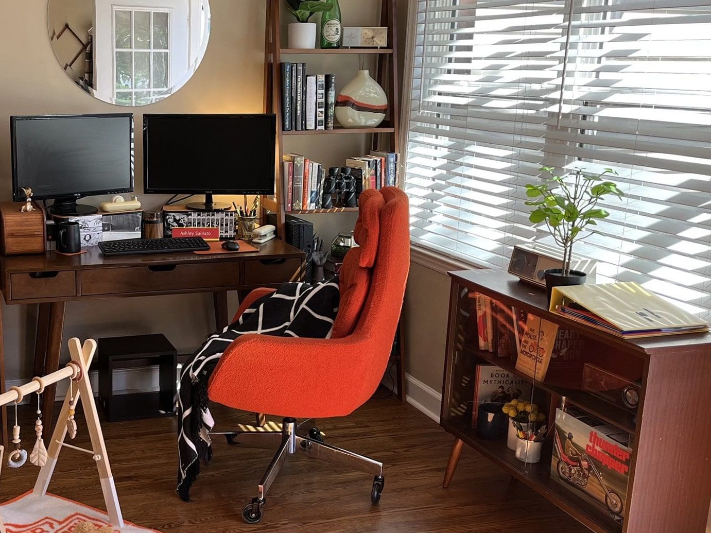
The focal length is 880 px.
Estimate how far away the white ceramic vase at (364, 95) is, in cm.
393.2
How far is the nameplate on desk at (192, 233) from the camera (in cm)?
377.1
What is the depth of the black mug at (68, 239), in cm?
341.6
